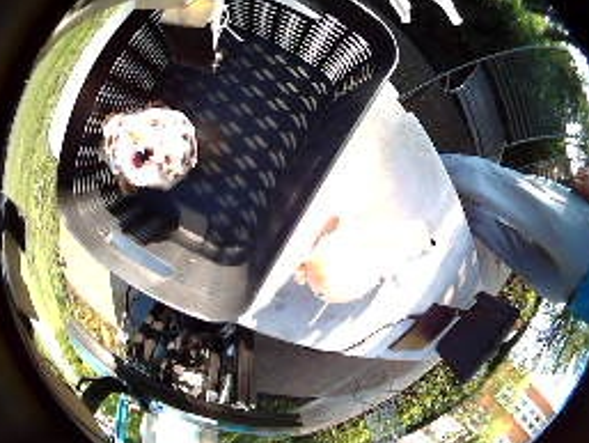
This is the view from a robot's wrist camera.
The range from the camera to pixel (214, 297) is 19 cm.
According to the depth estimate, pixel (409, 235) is 29 cm from the camera.
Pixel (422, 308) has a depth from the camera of 46 cm.
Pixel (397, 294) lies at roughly 41 cm from the camera.
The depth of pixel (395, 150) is 28 cm.
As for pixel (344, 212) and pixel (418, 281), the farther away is pixel (418, 281).
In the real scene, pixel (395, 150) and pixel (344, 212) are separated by 16 cm, point to point.
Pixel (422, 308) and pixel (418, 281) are 17 cm apart.
